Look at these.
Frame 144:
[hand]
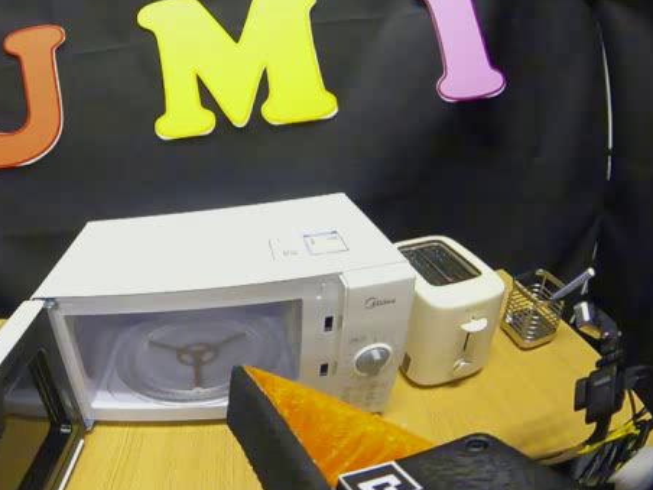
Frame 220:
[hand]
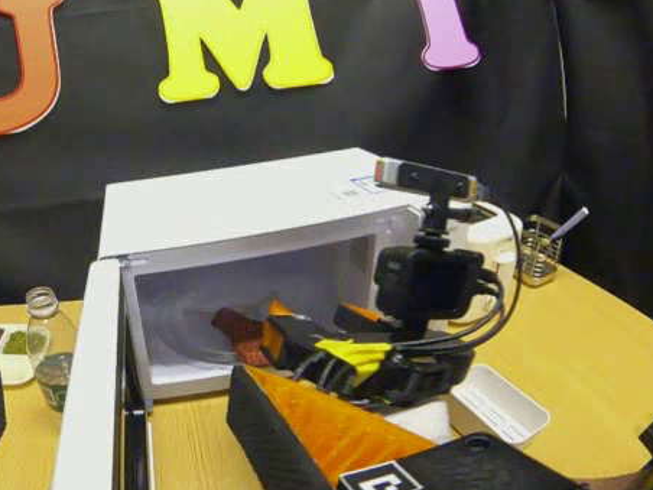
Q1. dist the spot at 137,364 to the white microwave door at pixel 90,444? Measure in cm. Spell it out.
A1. twenty-nine centimetres

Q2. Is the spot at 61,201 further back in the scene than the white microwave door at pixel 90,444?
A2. yes

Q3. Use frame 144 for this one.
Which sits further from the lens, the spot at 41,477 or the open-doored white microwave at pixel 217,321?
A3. the open-doored white microwave at pixel 217,321

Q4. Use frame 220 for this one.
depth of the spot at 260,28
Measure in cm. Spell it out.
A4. seventy-six centimetres

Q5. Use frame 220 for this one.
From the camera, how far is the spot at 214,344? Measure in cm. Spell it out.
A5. fifty-seven centimetres

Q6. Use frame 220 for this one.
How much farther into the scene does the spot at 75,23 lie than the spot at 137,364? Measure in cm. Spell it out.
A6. fifteen centimetres

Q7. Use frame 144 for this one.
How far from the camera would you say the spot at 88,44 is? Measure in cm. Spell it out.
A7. sixty-six centimetres

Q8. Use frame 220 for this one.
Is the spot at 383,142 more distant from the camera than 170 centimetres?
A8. no

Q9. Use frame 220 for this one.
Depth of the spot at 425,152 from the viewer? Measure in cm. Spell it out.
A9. one hundred centimetres

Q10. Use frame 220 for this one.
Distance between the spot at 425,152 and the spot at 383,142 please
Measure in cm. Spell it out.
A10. twelve centimetres

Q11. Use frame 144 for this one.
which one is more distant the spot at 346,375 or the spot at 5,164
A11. the spot at 5,164

